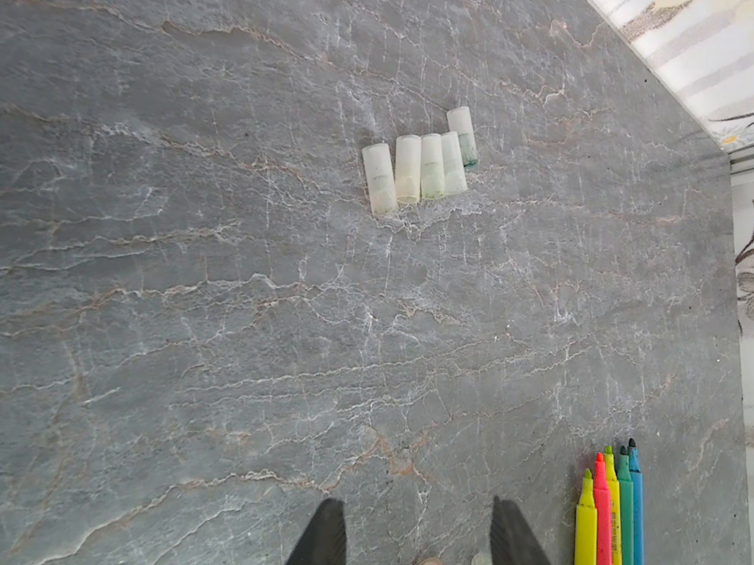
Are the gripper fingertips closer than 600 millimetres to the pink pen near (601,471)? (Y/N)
Y
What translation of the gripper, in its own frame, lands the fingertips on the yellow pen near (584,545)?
125 millimetres to the right / 234 millimetres down / 146 millimetres forward
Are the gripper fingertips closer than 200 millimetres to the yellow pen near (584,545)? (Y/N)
N
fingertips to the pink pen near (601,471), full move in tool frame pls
149 millimetres to the right / 210 millimetres down / 187 millimetres forward
